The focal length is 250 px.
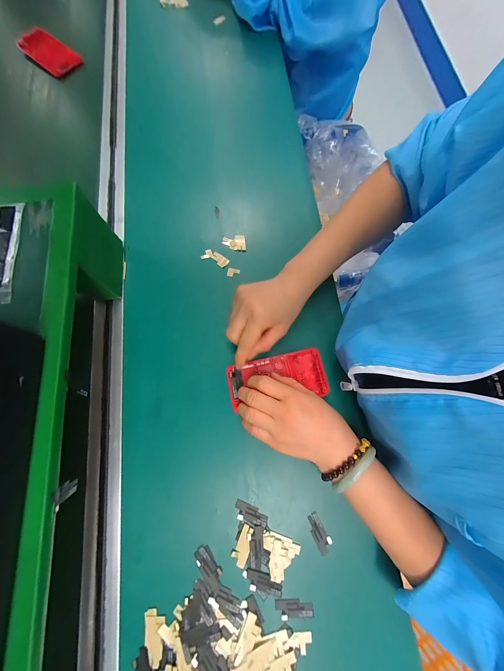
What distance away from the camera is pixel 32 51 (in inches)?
18.64

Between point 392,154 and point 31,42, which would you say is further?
point 31,42

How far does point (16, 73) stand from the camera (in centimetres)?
78.5

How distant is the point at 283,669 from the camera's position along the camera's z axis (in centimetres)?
24.4

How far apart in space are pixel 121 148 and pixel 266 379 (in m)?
0.47

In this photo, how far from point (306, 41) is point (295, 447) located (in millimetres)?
753

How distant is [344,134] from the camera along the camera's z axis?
625 mm

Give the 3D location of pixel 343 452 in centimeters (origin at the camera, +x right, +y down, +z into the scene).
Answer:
(9.4, 11.9, 25.0)

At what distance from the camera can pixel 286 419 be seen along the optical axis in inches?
9.93

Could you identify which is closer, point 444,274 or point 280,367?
point 444,274

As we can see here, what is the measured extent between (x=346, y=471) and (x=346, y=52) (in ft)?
2.83

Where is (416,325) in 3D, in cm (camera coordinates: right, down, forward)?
(13.9, -0.8, 20.7)

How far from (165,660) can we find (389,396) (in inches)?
13.38

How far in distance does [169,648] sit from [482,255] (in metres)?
0.45

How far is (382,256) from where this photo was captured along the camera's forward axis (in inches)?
9.75

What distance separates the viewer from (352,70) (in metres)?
0.63

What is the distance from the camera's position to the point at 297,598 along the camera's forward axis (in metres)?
0.26

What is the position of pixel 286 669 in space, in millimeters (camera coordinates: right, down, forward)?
(34, 333, 244)

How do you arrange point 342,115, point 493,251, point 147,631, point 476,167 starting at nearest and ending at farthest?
point 493,251
point 476,167
point 147,631
point 342,115

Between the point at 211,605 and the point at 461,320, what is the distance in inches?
14.16

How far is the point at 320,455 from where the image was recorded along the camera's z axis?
0.824 ft

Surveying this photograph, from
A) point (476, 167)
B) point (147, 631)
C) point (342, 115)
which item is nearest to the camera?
point (476, 167)

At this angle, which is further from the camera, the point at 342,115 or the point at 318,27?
the point at 342,115
